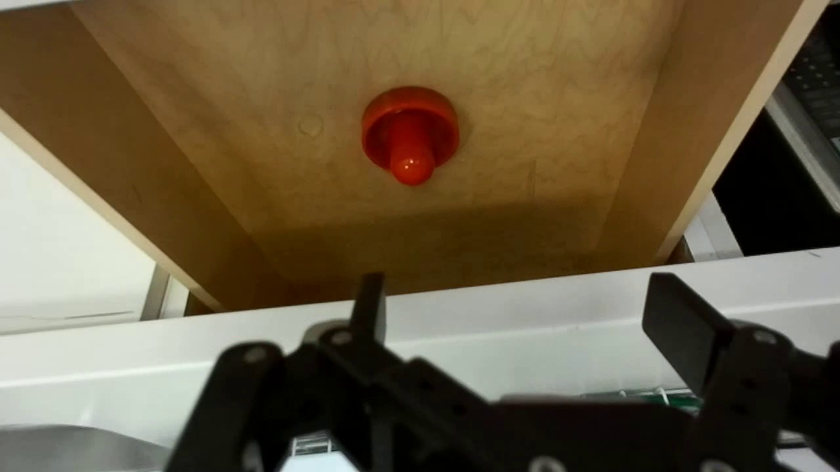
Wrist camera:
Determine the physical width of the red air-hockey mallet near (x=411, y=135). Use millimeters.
75
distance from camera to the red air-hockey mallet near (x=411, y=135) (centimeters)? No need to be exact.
35
